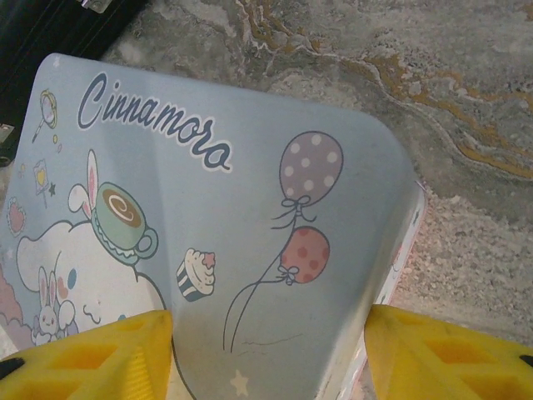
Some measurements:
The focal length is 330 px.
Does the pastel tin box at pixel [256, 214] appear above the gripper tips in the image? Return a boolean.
True

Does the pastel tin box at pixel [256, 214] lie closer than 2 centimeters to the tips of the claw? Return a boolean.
False

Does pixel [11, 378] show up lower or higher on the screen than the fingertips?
Lower

